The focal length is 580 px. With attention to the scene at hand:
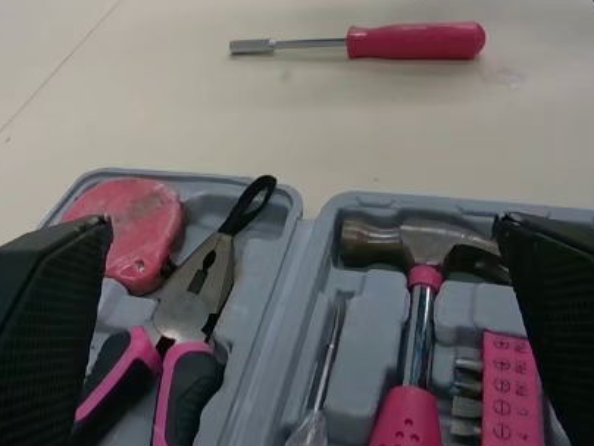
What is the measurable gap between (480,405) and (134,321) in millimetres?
128

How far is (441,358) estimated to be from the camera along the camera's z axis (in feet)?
0.664

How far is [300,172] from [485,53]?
14.7 centimetres

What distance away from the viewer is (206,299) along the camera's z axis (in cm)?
22.3

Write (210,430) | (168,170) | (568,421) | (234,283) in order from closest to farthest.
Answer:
1. (568,421)
2. (210,430)
3. (234,283)
4. (168,170)

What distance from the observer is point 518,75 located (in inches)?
12.84

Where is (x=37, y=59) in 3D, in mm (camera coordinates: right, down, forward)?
(-214, -134, 455)

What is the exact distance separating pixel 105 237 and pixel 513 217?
70 millimetres

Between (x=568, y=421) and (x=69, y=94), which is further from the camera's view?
(x=69, y=94)

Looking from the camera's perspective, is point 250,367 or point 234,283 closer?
point 250,367

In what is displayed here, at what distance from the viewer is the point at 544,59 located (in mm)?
333

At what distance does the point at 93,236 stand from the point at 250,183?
177 mm

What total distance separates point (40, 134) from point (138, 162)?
0.310 ft

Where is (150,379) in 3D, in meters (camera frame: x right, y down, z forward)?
(-0.052, 0.055, 0.204)

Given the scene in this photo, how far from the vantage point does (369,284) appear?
0.224 meters

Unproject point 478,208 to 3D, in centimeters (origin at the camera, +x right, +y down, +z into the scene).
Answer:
(7.4, -0.6, 23.9)

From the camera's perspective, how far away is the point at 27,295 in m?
0.066

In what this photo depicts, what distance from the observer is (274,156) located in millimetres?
302

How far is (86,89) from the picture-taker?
0.401 m

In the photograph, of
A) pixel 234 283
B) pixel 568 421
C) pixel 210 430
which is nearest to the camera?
pixel 568 421

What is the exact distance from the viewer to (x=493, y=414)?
178mm

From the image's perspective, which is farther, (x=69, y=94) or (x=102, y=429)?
(x=69, y=94)

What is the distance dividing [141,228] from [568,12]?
0.299 meters
